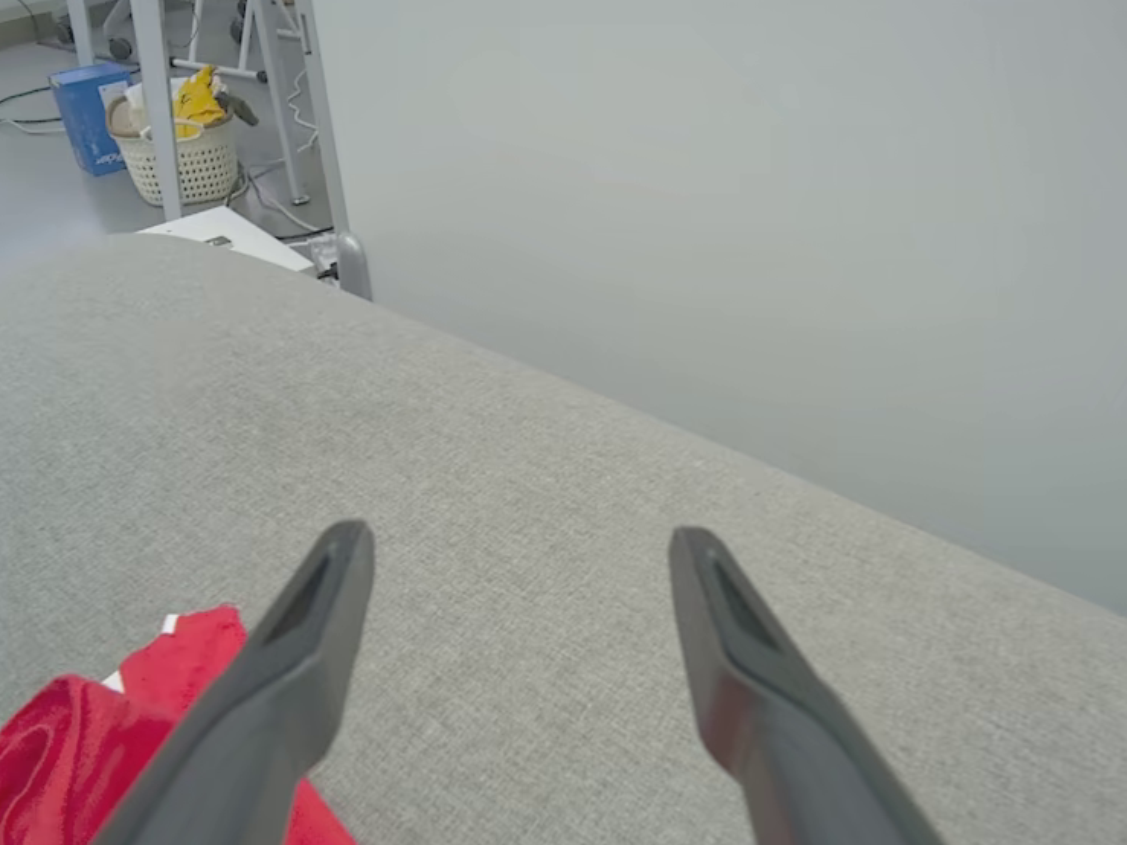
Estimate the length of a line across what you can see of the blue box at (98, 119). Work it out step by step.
Physical size ~ 23.0 cm
Edges: (87, 66), (109, 171)
Apparent size = sqrt((109 - 87)**2 + (171 - 66)**2) = 107 px
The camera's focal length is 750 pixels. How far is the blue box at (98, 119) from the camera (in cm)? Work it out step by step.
Distance = focal length * physical size / apparent size = 750 * 23.0 / 107 = 161.2 cm
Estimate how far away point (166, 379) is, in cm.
42.0
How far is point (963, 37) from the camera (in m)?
0.372
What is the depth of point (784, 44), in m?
0.432
